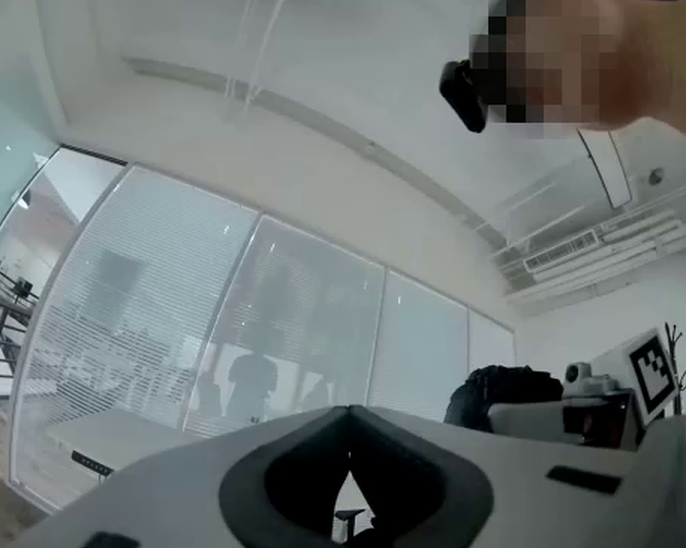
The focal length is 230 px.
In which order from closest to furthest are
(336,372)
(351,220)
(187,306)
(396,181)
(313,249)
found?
(187,306) < (336,372) < (313,249) < (351,220) < (396,181)

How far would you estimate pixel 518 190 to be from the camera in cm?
216.4

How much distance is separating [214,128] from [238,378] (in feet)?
7.09

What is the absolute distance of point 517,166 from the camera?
1967mm

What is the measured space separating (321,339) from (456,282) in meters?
1.73

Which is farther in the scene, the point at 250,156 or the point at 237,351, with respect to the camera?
the point at 250,156

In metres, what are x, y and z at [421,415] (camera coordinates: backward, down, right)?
(-1.547, 1.138, 0.640)

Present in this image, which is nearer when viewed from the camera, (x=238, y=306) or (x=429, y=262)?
(x=238, y=306)

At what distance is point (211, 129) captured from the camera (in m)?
1.79

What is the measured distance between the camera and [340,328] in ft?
5.17

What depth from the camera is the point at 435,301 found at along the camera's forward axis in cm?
211.8

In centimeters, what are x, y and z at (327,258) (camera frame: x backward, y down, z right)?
(-177.6, -12.5, -12.3)

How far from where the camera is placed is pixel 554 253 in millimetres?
2186

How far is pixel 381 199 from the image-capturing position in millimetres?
2348

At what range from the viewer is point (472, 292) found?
2468 millimetres

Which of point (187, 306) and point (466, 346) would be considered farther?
point (466, 346)

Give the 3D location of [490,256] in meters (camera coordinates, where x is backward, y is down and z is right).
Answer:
(-2.968, -0.300, 2.152)

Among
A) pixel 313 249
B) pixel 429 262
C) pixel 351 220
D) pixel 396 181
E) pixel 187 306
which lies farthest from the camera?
pixel 396 181

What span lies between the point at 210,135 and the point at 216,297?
152.9 centimetres

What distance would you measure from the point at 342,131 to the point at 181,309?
2.32m

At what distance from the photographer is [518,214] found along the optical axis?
7.837ft

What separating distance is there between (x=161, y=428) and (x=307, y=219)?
175.4 cm

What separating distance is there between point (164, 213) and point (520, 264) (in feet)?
13.75
